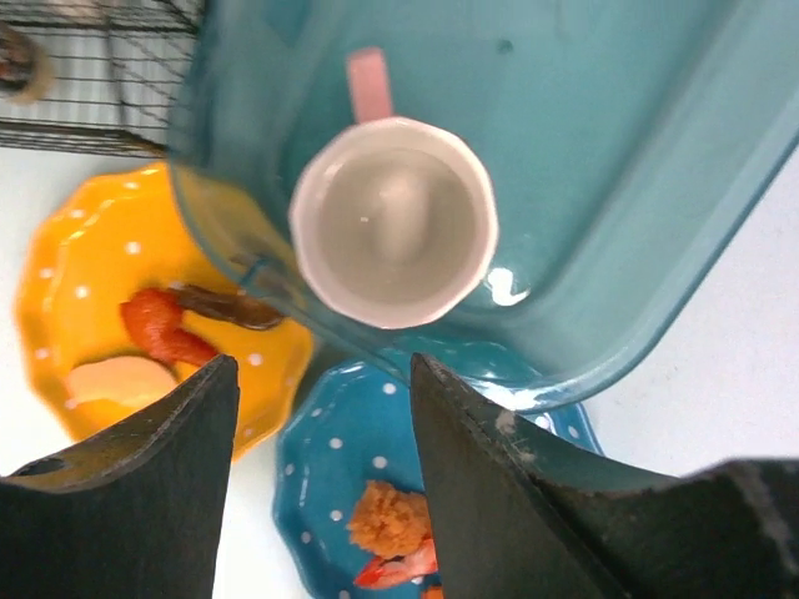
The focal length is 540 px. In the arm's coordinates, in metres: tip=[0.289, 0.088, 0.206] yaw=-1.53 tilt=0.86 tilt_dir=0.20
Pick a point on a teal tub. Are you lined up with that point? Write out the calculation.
Teal tub: pixel (667, 187)
Spot straight below the gripper: (364, 330)
Gap right in the image ≈ 0.162 m
Gap up in the image ≈ 0.076 m
Image right, in the arm's axes = (cos(yaw), sin(yaw)) = (cos(-1.53), sin(-1.53)) = (0.041, -0.999)
Image up, in the arm's axes = (-sin(yaw), cos(yaw)) = (0.999, 0.041)
Move = gap right · image right + gap up · image up = 0.162 · (0.041, -0.999) + 0.076 · (0.999, 0.041) = (0.083, -0.159) m
New position = tip + move = (0.289, 0.088) + (0.083, -0.159) = (0.372, -0.071) m
Length of the move = √(0.083² + (-0.159)²) = 0.179 m
Lined up (within 0.02 m)? 0.179 ≥ 0.02, so no
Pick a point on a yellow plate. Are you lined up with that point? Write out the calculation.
Yellow plate: pixel (73, 287)
Spot straight below the gripper: (364, 330)
Gap right in the image ≈ -0.198 m
Gap up in the image ≈ 0.019 m
Image right, in the arm's axes = (cos(yaw), sin(yaw)) = (cos(-1.53), sin(-1.53)) = (0.041, -0.999)
Image up, in the arm's axes = (-sin(yaw), cos(yaw)) = (0.999, 0.041)
Move = gap right · image right + gap up · image up = -0.198 · (0.041, -0.999) + 0.019 · (0.999, 0.041) = (0.011, 0.199) m
New position = tip + move = (0.289, 0.088) + (0.011, 0.199) = (0.300, 0.287) m
Length of the move = √(0.011² + 0.199²) = 0.199 m
Lined up (within 0.02 m)? 0.199 ≥ 0.02, so no
